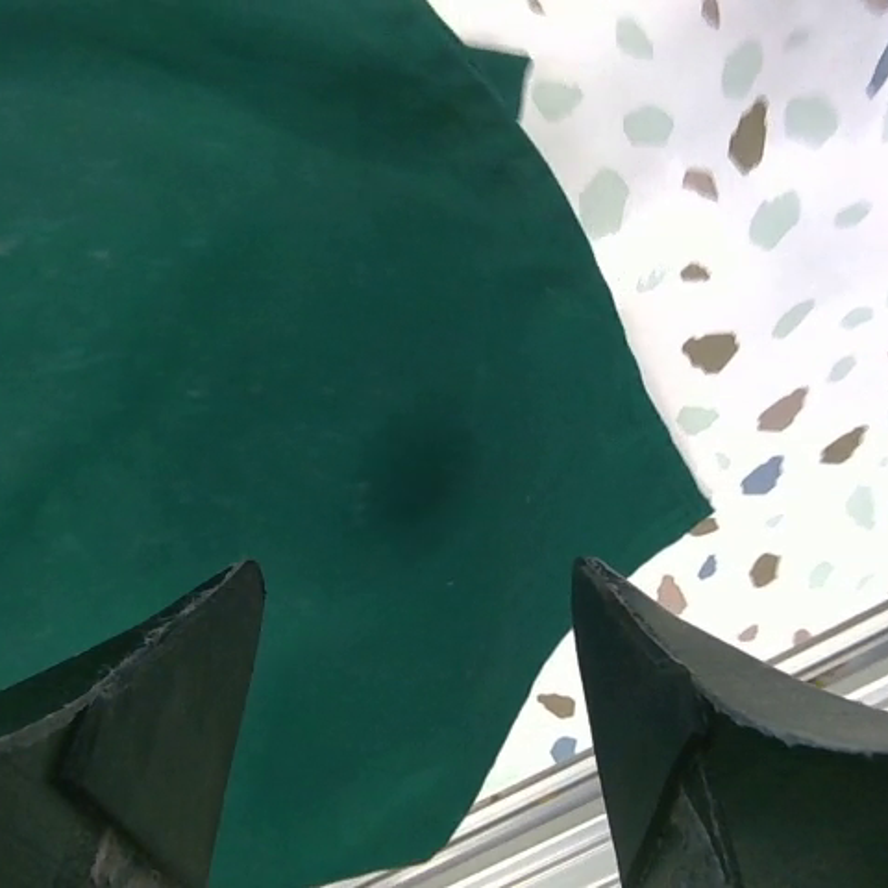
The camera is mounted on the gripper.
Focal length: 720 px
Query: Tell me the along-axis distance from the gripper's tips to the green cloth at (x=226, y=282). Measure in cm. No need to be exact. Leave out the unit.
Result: 7
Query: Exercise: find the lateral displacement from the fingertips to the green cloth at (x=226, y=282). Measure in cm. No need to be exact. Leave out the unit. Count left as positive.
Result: +5
